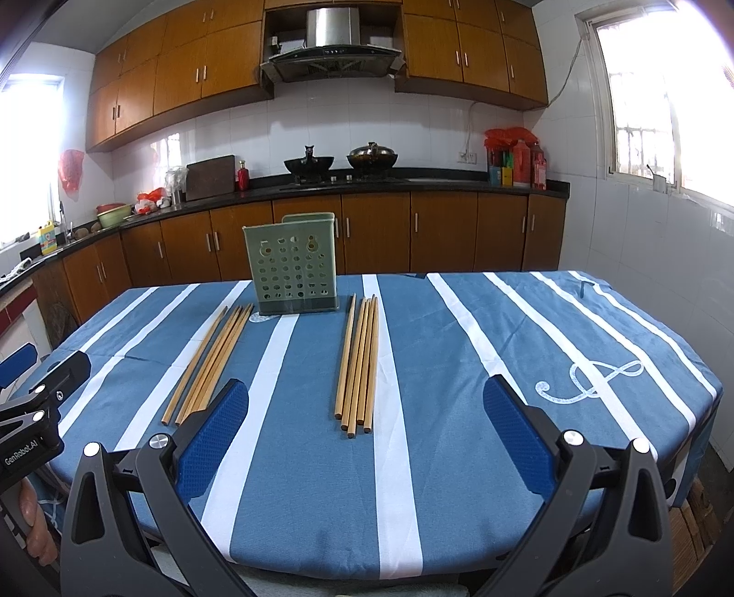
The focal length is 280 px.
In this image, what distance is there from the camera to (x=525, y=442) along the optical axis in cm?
6.9

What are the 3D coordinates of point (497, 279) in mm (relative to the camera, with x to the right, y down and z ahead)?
(267, -38, 534)

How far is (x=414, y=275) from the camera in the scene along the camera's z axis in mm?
558

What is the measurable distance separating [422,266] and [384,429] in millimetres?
1445

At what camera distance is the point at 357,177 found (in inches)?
63.58

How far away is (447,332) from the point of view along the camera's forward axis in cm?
36.4

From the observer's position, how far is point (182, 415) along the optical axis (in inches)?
8.63

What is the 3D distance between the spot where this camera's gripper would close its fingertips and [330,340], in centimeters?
23.0

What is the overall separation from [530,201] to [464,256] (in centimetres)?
58.0

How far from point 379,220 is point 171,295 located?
1.165 metres

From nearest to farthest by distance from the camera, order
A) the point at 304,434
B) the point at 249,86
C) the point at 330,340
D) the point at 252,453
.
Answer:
the point at 252,453 → the point at 304,434 → the point at 330,340 → the point at 249,86

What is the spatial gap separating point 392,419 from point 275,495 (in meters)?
0.120

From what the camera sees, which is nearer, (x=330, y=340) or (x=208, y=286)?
(x=330, y=340)

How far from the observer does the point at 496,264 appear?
164.5 centimetres

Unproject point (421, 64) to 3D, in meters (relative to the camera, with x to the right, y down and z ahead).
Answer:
(0.333, -1.422, 1.268)

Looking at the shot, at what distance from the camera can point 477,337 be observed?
0.347 metres

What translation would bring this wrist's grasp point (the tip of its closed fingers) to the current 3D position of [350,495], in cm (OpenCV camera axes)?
(-1.3, 10.4, 3.8)

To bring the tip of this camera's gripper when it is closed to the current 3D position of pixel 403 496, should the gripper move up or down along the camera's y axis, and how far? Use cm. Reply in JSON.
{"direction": "down", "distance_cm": 10.5}

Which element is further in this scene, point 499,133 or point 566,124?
point 499,133

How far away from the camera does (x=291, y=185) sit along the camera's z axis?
1.578m

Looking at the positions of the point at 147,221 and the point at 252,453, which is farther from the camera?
the point at 147,221

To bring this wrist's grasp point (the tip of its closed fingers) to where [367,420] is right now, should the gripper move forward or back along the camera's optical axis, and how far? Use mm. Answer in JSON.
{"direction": "forward", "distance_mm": 101}

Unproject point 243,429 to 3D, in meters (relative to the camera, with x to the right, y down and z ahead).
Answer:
(-0.112, 0.118, 0.220)

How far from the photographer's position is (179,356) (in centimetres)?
31.3

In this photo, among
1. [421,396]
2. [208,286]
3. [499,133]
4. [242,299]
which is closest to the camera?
[421,396]

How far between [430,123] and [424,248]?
3.328 feet

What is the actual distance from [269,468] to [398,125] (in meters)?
2.088
